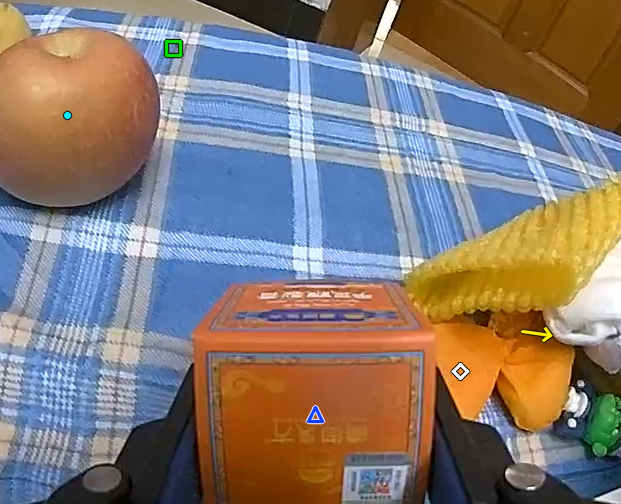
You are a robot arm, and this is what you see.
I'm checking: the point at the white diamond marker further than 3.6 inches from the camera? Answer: Yep.
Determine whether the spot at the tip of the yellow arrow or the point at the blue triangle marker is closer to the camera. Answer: The point at the blue triangle marker.
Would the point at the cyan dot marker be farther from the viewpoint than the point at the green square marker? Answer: Nope.
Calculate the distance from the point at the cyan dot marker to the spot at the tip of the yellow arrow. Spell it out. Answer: Eight inches.
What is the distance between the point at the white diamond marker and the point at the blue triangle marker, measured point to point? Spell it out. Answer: Four inches.
